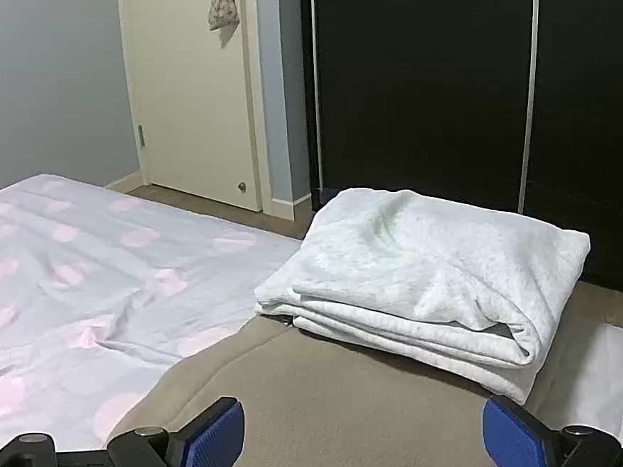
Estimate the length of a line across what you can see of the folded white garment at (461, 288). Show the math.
Real size ≈ 24.8 cm
Edge pixels: (305, 236), (560, 321)
Size in pixels = √((560 - 305)² + (321 - 236)²) = 269 px
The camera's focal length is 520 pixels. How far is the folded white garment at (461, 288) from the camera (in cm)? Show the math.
Depth = focal length · real size / size in pixels = 520 · 24.8 / 269 = 47.9 cm
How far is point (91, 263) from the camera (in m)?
0.723
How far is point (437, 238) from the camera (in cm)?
48.8
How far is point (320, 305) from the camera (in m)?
0.444
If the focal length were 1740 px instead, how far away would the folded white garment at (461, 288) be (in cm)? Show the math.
Depth = focal length · real size / size in pixels = 1740 · 24.8 / 269 = 160.4 cm
